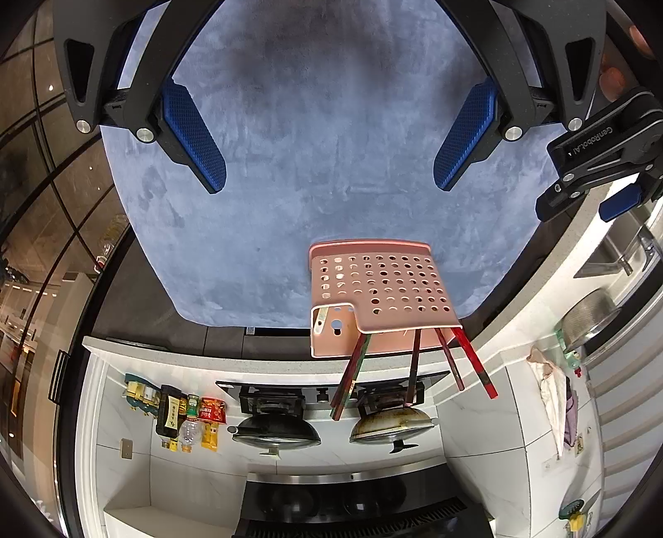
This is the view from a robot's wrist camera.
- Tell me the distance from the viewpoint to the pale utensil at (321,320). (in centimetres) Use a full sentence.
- As far as I can tell, the pale utensil at (321,320) is 33.3 centimetres from the camera.
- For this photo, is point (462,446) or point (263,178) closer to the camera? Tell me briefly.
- Depth-wise, of point (462,446) and point (263,178), the nearer is point (263,178).
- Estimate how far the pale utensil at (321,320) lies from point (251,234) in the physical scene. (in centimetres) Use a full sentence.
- From point (251,234) to the pale utensil at (321,320) it is 15.0 centimetres.
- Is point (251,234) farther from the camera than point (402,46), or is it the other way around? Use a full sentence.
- Of point (251,234) and point (402,46), the more distant from the viewpoint is point (251,234).
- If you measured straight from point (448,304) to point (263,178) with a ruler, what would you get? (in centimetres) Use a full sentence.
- Measured point to point, point (448,304) and point (263,178) are 27.8 centimetres apart.
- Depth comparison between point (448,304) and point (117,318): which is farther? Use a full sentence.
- Seen from the camera, of point (448,304) and point (117,318) the further one is point (117,318).
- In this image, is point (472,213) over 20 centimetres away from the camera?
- Yep
